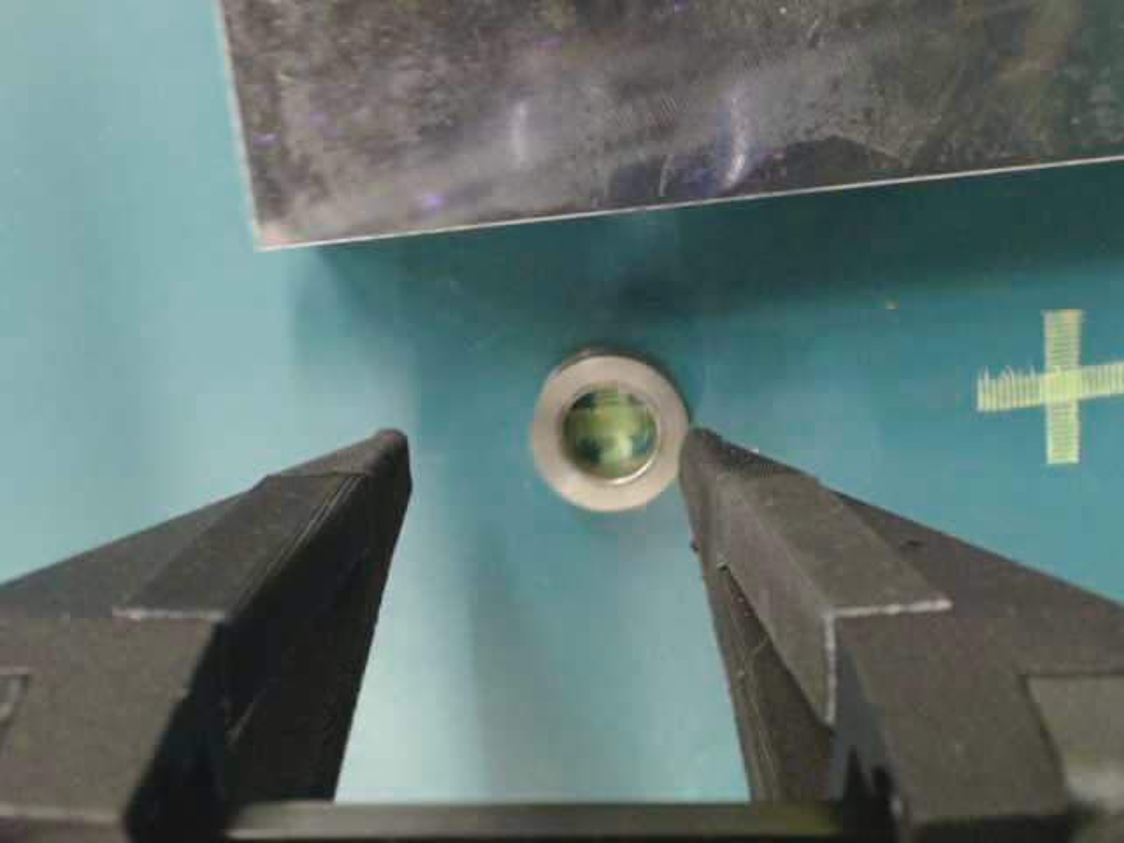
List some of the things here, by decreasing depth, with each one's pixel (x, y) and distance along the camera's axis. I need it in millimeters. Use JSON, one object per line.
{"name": "silver metal ring", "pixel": [585, 373], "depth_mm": 173}
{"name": "gray metal block", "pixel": [360, 118], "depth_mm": 151}

